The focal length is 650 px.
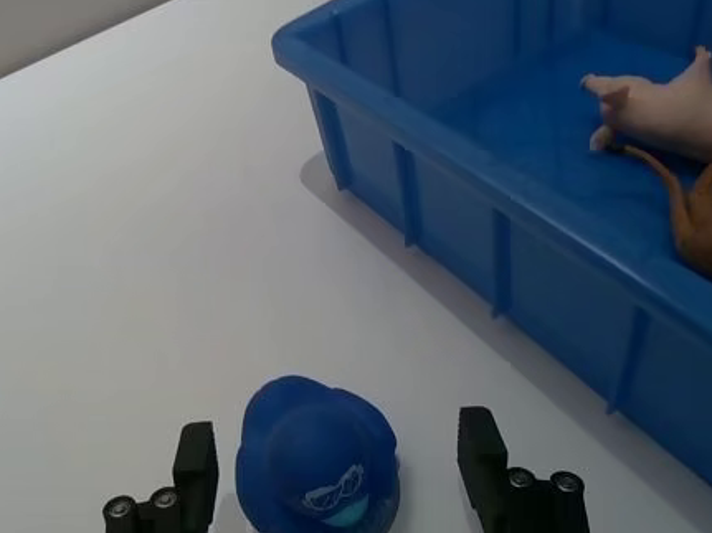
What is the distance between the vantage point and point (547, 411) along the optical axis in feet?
0.64

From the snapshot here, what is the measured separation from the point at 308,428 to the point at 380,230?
0.357 feet

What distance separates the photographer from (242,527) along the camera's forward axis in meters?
0.19

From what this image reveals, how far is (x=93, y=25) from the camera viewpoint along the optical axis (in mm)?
424

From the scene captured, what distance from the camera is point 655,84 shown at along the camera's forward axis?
0.800 ft

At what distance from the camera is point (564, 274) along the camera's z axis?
17.6 cm

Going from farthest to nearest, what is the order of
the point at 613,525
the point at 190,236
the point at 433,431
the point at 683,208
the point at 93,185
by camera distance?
1. the point at 93,185
2. the point at 190,236
3. the point at 683,208
4. the point at 433,431
5. the point at 613,525

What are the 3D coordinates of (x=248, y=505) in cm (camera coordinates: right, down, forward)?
(-2.8, 6.1, 16.8)

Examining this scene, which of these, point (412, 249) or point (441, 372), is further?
point (412, 249)

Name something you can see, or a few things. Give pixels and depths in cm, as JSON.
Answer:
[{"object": "blue plush", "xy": [316, 471], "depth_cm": 15.8}]

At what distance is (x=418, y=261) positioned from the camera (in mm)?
240

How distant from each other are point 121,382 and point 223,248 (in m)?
0.07

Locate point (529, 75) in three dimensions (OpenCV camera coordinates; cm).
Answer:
(8.0, -8.9, 30.3)

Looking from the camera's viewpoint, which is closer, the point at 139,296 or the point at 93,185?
the point at 139,296

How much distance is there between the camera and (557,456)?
0.612 ft

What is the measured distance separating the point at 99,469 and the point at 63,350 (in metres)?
0.05

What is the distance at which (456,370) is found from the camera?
8.15 inches

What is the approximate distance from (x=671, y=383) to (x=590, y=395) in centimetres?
3.5
